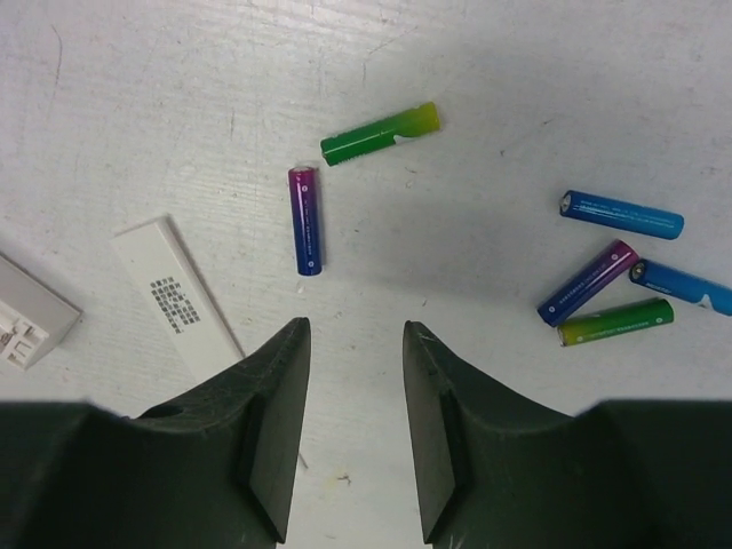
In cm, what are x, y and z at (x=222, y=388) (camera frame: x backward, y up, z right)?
(-8.7, -2.2, -2.7)

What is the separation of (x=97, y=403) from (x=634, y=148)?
27.4cm

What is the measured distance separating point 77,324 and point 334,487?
0.515ft

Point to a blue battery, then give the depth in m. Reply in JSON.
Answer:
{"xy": [621, 214], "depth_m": 0.164}

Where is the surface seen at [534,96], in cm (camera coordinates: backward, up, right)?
(-15.8, 6.2, 6.0)

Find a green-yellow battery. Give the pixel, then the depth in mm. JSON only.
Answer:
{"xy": [379, 134], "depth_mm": 159}

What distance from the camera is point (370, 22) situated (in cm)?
15.3

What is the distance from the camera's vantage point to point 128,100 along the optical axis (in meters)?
0.170

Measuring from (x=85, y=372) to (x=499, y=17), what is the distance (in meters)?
0.244

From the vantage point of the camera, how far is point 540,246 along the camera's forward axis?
180 mm

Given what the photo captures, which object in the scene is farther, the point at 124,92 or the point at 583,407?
the point at 583,407

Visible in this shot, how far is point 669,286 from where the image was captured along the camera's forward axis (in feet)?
0.570

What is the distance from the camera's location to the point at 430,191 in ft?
0.574

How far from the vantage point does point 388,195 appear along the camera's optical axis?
177 mm

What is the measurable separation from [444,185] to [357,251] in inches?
1.73

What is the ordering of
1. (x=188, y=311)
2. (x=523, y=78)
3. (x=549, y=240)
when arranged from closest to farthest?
1. (x=523, y=78)
2. (x=549, y=240)
3. (x=188, y=311)

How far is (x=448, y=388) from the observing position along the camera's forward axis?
0.287ft

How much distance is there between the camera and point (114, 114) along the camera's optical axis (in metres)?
0.173

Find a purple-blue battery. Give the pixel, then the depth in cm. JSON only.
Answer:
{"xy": [304, 220], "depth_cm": 17.5}

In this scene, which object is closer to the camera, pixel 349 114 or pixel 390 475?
pixel 349 114
